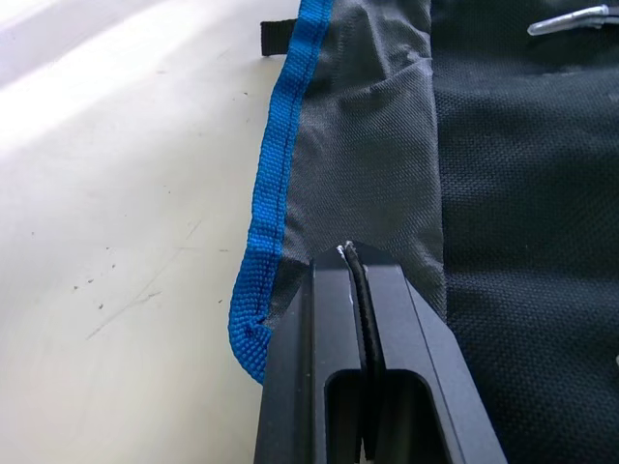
Please estimate how far point (532,413) lies from the spot located at (573,19).

144 mm

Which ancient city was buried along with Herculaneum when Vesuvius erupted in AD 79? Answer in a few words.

Pompeii

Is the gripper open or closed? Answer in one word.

Closed

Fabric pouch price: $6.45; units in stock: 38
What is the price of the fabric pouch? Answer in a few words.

$6.45

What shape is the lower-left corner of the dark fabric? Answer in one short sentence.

The corner is rounded.

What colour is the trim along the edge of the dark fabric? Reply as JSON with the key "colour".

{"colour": "blue"}

